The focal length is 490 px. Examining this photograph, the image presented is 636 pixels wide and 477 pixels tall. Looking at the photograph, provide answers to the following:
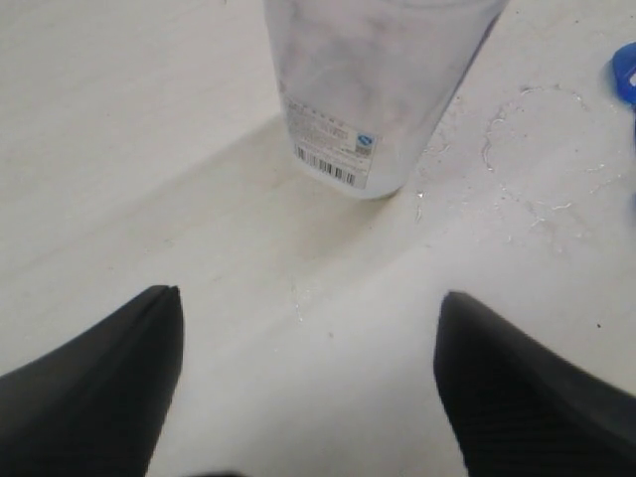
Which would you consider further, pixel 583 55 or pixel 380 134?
pixel 583 55

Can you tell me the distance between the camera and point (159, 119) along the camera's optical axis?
256 mm

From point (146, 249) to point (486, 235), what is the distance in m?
0.159

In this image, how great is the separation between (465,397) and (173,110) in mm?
207

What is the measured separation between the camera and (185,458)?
0.198 metres

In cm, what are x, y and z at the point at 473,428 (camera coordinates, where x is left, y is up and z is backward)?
(-3.3, -4.4, -10.3)

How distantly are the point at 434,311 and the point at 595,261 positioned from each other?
0.078 metres

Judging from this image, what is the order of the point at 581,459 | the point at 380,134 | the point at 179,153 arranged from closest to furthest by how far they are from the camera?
the point at 581,459
the point at 380,134
the point at 179,153

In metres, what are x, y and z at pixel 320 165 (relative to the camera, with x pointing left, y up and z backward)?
(-0.002, 0.024, -0.227)

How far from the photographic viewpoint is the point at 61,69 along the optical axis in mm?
267

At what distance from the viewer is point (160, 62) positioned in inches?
10.52

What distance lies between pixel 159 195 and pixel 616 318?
0.216m

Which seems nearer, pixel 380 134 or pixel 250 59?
pixel 380 134

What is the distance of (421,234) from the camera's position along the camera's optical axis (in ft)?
0.752

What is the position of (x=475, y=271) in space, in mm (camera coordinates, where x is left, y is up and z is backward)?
(-72, -25, -223)

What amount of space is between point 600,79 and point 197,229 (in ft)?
0.727

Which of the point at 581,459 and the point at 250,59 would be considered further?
the point at 250,59

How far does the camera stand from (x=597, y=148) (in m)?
0.244

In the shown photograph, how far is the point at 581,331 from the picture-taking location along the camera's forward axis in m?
0.213

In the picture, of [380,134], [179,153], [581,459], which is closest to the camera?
[581,459]

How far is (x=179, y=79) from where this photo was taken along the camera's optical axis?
0.865 ft

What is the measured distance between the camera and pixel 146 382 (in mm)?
97

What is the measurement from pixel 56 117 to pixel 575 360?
0.274 metres
